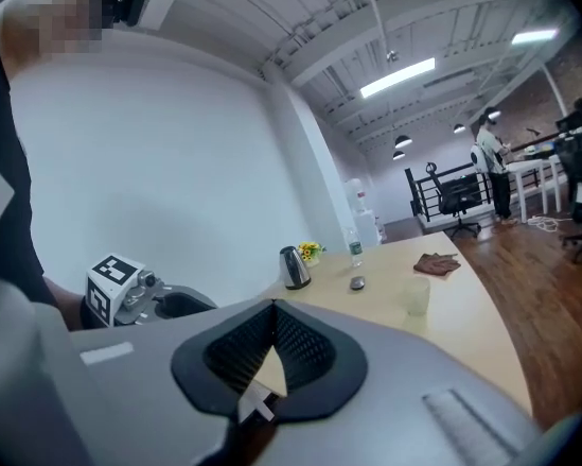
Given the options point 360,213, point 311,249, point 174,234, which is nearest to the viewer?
point 174,234

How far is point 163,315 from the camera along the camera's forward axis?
0.16 metres

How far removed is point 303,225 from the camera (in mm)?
1483

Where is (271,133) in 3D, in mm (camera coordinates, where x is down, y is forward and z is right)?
(-974, 1394, -173)

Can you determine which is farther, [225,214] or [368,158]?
[368,158]

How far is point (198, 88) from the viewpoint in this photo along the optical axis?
804mm

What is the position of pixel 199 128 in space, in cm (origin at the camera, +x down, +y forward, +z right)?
(-65.4, 79.6, -56.4)

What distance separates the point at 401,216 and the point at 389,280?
18.942 feet

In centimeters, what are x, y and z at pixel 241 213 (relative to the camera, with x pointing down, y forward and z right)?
(-11.8, 95.8, -30.9)

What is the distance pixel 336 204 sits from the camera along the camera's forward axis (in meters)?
1.52

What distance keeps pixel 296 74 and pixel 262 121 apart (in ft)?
2.85

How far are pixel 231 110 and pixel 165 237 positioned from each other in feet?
3.61

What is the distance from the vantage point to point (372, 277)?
0.69 m

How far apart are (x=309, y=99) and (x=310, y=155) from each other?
1912 mm

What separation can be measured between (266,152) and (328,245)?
41.01 inches

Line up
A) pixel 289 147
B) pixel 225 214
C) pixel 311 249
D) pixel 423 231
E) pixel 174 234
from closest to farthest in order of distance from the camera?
pixel 174 234, pixel 225 214, pixel 311 249, pixel 289 147, pixel 423 231

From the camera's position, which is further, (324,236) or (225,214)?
(324,236)

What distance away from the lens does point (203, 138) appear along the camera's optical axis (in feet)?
2.66

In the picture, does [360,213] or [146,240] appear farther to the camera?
[360,213]

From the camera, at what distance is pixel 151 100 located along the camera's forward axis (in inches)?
21.31

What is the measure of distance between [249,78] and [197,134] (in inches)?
42.16

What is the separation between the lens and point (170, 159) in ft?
2.11

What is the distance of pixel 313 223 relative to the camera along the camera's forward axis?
1.58 metres
